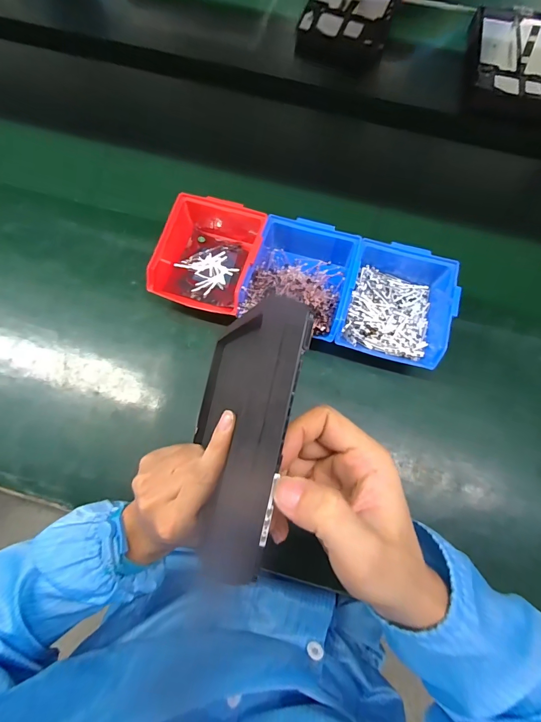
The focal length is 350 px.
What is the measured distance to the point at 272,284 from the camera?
0.415 meters

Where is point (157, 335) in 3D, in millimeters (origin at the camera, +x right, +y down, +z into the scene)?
(-148, -33, 459)

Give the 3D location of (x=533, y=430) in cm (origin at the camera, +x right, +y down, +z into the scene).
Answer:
(32.5, 8.6, 43.2)

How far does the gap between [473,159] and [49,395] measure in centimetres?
103.3

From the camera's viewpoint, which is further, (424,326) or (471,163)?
(471,163)

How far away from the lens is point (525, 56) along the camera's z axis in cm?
61.2

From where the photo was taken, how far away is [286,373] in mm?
188

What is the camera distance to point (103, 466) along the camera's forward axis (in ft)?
1.350

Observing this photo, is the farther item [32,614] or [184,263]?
[184,263]

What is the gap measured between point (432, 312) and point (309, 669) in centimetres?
43.9

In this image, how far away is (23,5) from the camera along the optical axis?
3.466ft

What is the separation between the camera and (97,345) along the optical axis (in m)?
0.454

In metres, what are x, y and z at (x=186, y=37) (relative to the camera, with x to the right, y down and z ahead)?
(-0.215, -0.830, 0.901)

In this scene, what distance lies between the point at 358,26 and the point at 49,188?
0.598 metres

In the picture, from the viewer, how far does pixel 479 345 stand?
1.495ft

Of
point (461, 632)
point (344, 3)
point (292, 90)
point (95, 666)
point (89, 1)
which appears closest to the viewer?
point (461, 632)

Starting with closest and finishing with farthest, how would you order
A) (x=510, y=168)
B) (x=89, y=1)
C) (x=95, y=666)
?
1. (x=95, y=666)
2. (x=510, y=168)
3. (x=89, y=1)

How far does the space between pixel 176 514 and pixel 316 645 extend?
1.033 feet

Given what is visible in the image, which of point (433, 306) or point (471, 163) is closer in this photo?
point (433, 306)

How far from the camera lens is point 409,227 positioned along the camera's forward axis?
1.128 m

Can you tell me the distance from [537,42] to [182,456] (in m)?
0.923

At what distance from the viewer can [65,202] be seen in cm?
51.1

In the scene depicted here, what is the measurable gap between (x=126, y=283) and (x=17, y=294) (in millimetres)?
147
